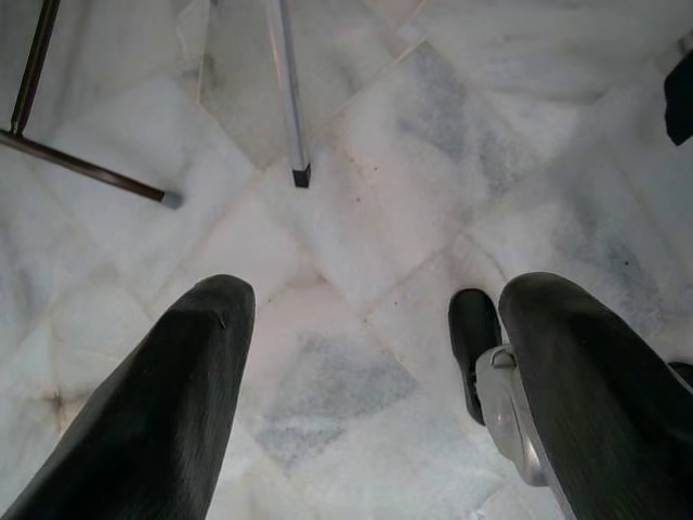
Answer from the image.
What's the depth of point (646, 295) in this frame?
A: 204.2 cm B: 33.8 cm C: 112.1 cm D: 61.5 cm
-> D
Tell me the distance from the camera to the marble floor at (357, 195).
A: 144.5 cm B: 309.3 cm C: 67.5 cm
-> C
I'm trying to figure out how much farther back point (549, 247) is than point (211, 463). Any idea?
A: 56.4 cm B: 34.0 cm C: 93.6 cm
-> A
